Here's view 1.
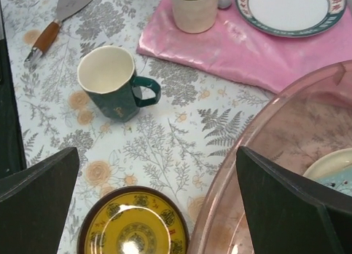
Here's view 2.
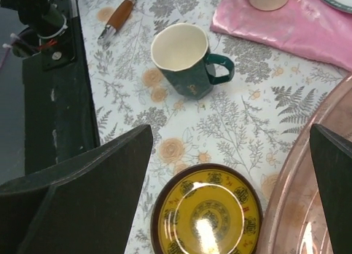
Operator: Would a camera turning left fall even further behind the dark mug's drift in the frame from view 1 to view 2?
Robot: yes
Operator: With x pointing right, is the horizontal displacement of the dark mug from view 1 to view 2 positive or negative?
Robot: positive
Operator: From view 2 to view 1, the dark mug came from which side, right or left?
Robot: right
